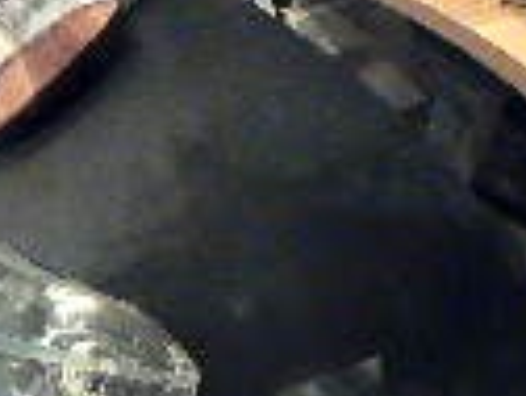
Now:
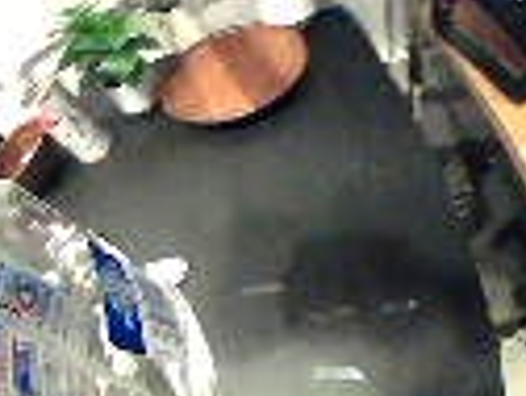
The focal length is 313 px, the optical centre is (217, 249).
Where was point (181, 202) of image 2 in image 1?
out of view
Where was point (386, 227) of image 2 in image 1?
[263, 196]
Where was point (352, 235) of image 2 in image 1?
[194, 235]
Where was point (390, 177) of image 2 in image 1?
[255, 108]
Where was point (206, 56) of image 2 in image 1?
[14, 65]
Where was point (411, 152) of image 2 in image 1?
[286, 63]
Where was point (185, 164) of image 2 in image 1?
out of view
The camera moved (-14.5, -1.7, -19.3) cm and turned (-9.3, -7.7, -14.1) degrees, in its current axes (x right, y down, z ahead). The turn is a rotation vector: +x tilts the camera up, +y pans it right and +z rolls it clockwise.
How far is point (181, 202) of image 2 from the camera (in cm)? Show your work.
In image 1: out of view, so can't triangulate
Depth by eye ≈ 46.1 cm
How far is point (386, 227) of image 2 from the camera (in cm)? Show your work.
In image 1: (263, 196)
Lens distortion: too large to triangulate
Depth by eye ≈ 34.2 cm
